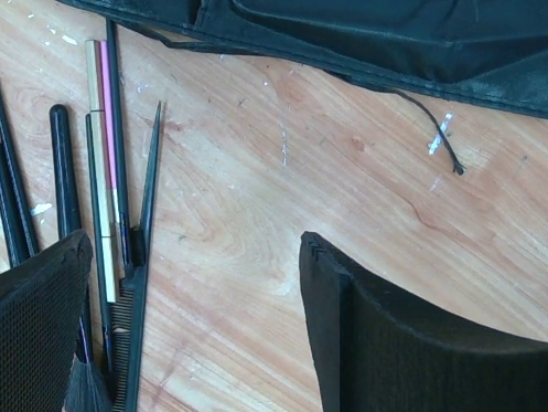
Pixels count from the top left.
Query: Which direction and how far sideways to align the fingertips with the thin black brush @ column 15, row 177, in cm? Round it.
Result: Left by 11 cm.
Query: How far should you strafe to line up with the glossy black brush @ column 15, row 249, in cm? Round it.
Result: Left by 11 cm.
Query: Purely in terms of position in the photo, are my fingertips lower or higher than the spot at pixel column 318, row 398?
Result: Higher.
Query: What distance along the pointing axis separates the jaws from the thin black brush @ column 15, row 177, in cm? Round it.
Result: Around 10 cm.
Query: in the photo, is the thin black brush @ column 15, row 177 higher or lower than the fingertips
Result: Higher.
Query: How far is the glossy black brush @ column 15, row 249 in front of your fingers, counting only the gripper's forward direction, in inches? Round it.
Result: Around 3 in.
